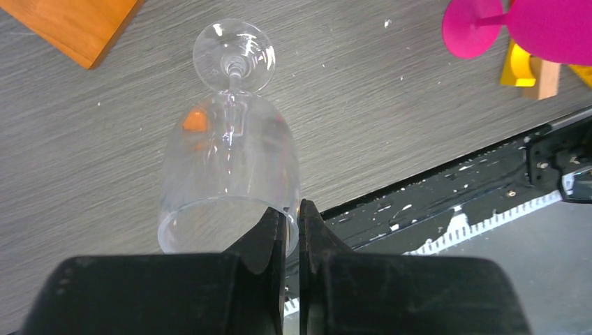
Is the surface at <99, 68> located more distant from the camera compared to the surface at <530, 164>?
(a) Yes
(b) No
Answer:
b
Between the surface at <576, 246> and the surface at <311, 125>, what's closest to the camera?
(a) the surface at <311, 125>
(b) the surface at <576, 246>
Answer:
a
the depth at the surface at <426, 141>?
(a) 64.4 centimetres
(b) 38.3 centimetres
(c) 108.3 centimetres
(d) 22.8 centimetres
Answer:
b
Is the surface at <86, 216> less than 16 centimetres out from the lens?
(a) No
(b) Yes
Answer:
a
